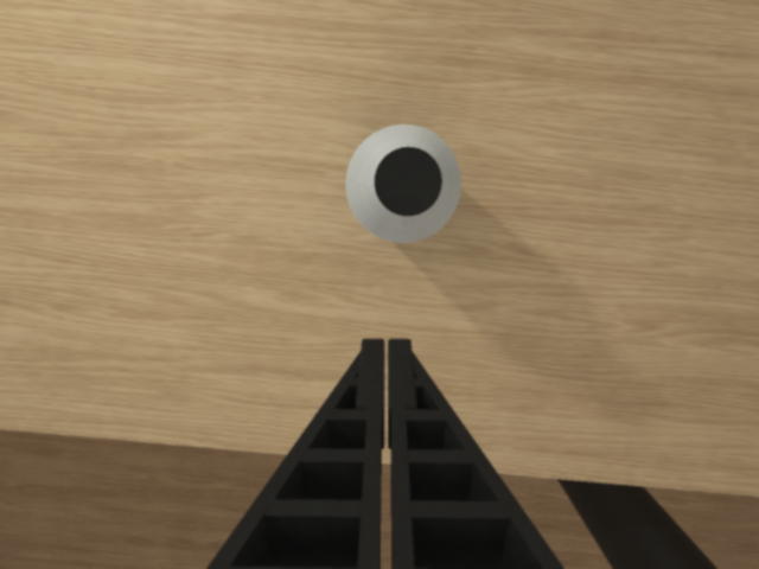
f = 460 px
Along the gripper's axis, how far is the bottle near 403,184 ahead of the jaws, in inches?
About 3 inches.
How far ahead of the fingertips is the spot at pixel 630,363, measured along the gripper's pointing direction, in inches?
About 8 inches.
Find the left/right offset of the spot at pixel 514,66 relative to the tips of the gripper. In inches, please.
Right: 4 inches.
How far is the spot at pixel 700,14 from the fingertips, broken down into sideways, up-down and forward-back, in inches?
Right: 9 inches / up: 4 inches / forward: 11 inches.
